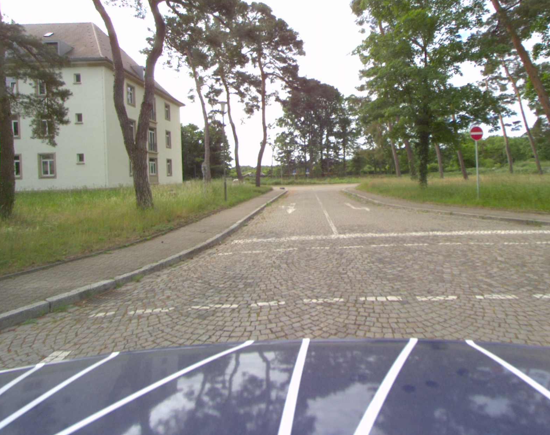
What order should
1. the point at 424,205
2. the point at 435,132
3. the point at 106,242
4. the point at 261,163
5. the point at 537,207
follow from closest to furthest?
the point at 106,242 < the point at 537,207 < the point at 424,205 < the point at 435,132 < the point at 261,163

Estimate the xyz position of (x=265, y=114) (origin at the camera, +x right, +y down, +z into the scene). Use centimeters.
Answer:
(-87, -1077, 3249)

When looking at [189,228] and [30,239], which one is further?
[189,228]

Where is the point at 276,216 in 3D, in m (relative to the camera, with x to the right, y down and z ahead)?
(0.15, -0.10, 14.08)

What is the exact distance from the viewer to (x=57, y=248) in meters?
7.84

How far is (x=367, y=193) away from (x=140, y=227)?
63.9ft

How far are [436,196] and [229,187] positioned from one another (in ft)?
41.1

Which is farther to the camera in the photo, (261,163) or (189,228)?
(261,163)

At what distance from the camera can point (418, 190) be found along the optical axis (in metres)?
17.9

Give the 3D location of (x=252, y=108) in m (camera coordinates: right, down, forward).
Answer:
(-2.57, -13.02, 37.26)

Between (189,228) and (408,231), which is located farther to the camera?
(189,228)

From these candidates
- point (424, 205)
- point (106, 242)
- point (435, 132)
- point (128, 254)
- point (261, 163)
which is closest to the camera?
point (128, 254)

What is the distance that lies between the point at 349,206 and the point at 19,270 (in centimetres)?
1396

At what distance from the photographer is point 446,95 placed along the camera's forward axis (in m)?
13.6

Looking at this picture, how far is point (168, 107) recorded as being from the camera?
40.7 m

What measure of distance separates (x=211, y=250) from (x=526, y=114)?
4975 centimetres

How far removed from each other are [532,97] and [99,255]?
78.6 feet

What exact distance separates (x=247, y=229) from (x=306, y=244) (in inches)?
127

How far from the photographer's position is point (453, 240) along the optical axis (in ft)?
25.4

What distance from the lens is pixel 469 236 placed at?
8177mm

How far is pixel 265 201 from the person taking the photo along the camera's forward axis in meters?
21.3

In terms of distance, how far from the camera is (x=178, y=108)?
43227 mm

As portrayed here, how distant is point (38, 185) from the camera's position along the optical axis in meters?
29.7
